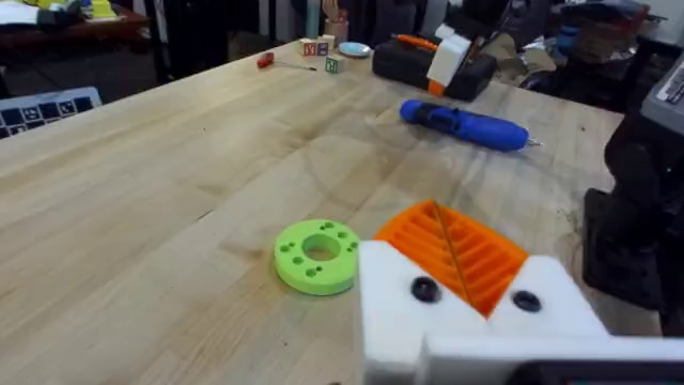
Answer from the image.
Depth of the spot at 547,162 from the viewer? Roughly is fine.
24 inches
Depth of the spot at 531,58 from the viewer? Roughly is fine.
61 inches
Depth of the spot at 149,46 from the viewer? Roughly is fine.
132 inches
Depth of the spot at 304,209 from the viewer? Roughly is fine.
18 inches
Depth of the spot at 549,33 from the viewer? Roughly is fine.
66 inches
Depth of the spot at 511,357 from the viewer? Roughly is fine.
3 inches
